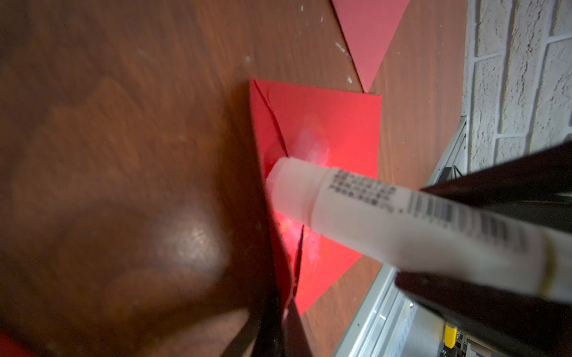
Q1. Say whether the red envelope seen at (318, 125) is left of the gripper.
A1. no

Q2. Along the gripper's forward direction, how far do the fingertips have left to the red envelope seen at (318, 125)? A rough figure will do.
A2. 40 mm

Q3. Horizontally speaking, is the white glue stick seen at (424, 218) right of the tool tip?
A3. yes

Q4. What's the tool-frame vertical offset between the gripper's line and the white glue stick seen at (424, 218)? A rough figure will do.
A4. 52 mm up

